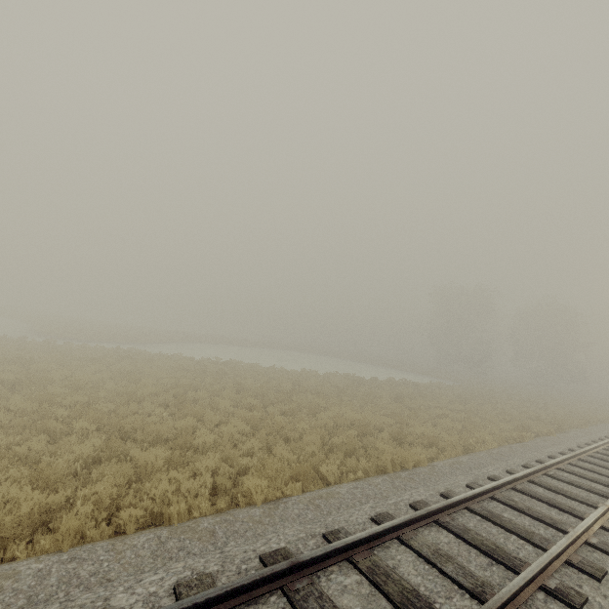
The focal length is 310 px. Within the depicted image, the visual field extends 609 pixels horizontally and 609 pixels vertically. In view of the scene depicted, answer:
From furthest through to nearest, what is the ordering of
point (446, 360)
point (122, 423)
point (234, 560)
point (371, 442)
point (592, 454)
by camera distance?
1. point (446, 360)
2. point (592, 454)
3. point (371, 442)
4. point (122, 423)
5. point (234, 560)

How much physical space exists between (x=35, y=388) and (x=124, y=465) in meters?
7.87

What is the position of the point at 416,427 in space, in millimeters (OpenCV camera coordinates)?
(4465, 4996, 12474)

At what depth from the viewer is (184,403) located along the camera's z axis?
37.9ft

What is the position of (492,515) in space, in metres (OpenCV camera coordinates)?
(3.57, 4.05, 5.93)

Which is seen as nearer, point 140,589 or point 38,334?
point 140,589

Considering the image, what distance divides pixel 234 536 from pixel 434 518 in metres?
3.47

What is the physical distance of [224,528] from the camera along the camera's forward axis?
4804 millimetres

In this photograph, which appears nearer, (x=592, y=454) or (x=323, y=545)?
(x=323, y=545)

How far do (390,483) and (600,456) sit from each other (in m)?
9.57

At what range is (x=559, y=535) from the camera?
570cm

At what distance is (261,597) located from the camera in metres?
3.51

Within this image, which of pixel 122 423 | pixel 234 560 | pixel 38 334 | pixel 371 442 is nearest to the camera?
pixel 234 560

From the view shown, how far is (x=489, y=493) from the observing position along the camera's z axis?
682 cm

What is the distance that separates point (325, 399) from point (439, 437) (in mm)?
5158

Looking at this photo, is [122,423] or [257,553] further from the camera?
[122,423]

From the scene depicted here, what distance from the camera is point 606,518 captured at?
21.1 feet

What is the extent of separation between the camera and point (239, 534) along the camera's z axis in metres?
4.73
